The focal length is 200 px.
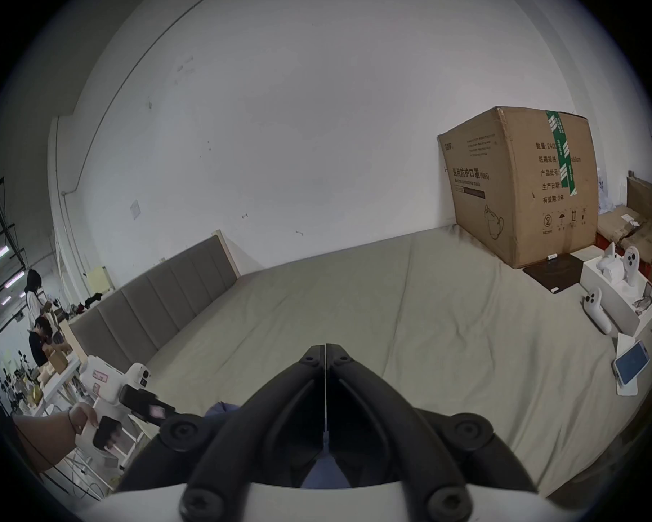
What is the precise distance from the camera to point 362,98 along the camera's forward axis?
0.870 meters

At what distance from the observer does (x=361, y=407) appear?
0.061m

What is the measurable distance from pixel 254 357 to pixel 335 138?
1093 mm

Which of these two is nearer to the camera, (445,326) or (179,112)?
(445,326)

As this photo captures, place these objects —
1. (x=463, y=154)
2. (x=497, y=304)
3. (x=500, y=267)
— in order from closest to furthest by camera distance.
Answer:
(x=497, y=304) < (x=500, y=267) < (x=463, y=154)

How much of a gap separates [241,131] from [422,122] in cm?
107.2

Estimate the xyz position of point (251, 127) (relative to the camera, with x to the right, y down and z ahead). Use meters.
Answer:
(-0.455, -0.826, 1.042)

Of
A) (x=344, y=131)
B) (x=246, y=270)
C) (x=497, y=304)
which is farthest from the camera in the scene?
(x=246, y=270)

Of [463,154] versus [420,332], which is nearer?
[420,332]

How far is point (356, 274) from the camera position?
84.1 cm

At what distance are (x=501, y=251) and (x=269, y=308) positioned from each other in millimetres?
929

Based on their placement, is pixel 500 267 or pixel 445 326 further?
pixel 500 267

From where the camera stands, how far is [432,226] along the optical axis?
1075 millimetres

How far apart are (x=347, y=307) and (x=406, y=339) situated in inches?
9.45

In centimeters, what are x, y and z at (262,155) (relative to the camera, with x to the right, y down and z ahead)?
(-38.8, -64.5, 110.6)

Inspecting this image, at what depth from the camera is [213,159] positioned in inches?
46.02

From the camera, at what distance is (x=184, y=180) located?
1.267 meters

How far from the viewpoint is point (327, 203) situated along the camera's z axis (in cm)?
115.5

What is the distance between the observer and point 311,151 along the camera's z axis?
1051mm

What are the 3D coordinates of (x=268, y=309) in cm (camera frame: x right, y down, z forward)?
(-23.6, 19.8, 80.0)

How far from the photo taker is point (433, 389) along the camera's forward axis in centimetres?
28.7

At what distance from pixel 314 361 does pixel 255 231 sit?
1.337 meters

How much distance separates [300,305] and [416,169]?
91.9 centimetres
